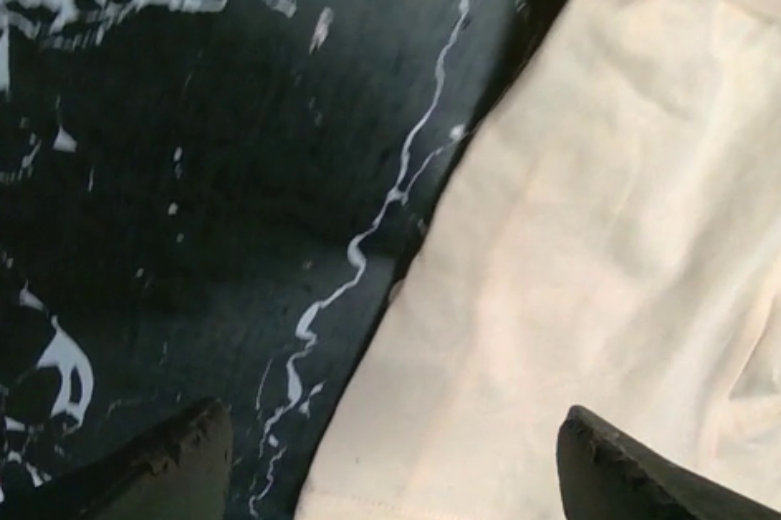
To be horizontally centred in the wrist-camera photo, does the beige fabric seen at (773,232) need to move right or left?

left

Would going 130 mm forward take the gripper's fingertips beyond the beige fabric seen at (773,232)?

yes

